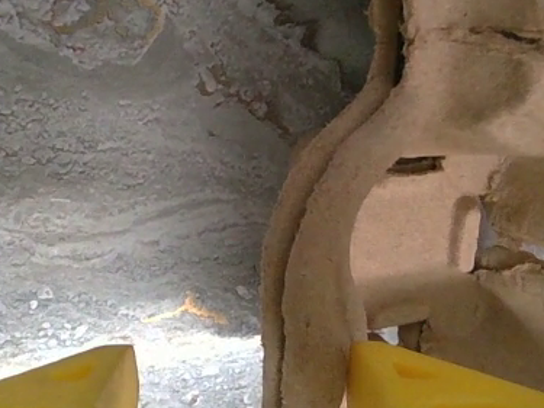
the depth at pixel (258, 244)?
(A) 23 centimeters
(B) 14 centimeters
Answer: B
Checking: how far is pixel (193, 116) from my camera right now?
(A) 6 centimeters
(B) 12 centimeters
Answer: B
How far is pixel (303, 298) from where the picture was taken?
(A) 9 centimeters
(B) 4 centimeters
(C) 6 centimeters
Answer: A
Pixel (466, 103) is less than 20 centimeters from camera, true?
(A) No
(B) Yes
Answer: B
11 centimeters: is pixel (469, 212) farther than that from the camera?
(A) No
(B) Yes
Answer: B
